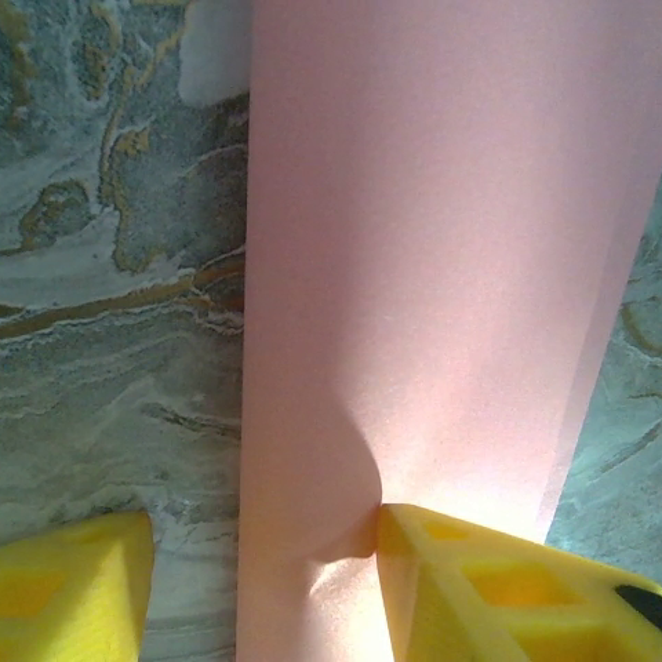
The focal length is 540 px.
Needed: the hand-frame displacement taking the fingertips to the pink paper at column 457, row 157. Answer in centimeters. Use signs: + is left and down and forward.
-3.1, -6.0, 2.1
